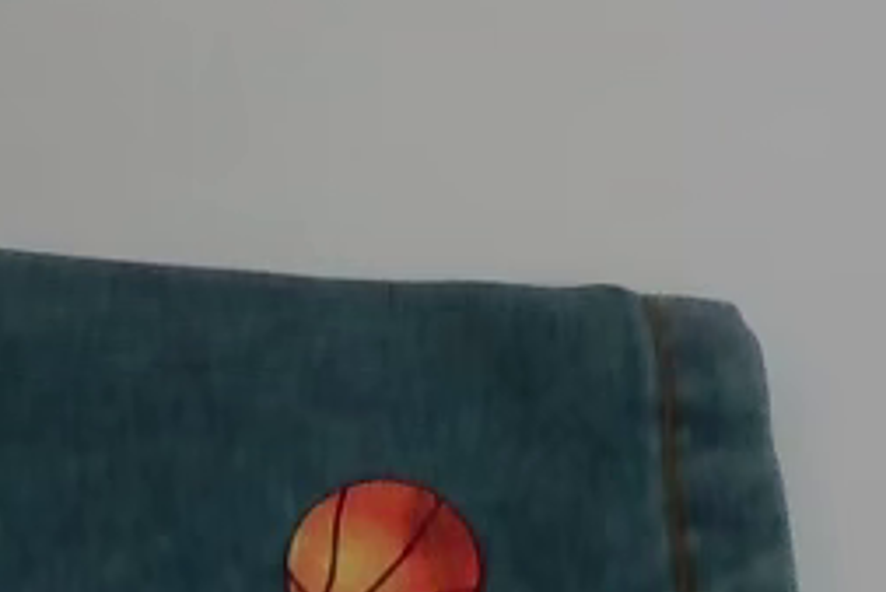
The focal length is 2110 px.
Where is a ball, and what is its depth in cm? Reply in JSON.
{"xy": [386, 565], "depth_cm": 29.2}
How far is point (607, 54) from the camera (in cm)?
36.2
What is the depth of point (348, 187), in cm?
34.1
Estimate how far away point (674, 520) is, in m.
0.29
